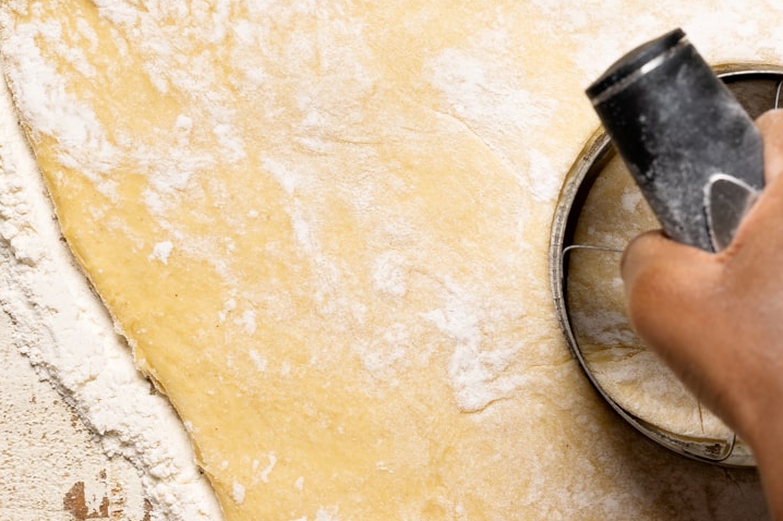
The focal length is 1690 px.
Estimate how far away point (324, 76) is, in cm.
49.4
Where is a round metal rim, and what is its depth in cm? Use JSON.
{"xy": [579, 195], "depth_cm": 47.3}
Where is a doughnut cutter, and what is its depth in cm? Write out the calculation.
Position in the image: (684, 181)
Opposite edges: (614, 411), (719, 70)
Apparent span = √((719 - 614)² + (411 - 70)²) = 357 px
True span ≈ 8.7 cm
Distance from the camera = focal length × true span / apparent span = 1690 × 8.7 / 357 = 41.2 cm
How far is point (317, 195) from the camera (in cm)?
49.6
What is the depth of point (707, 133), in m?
0.409
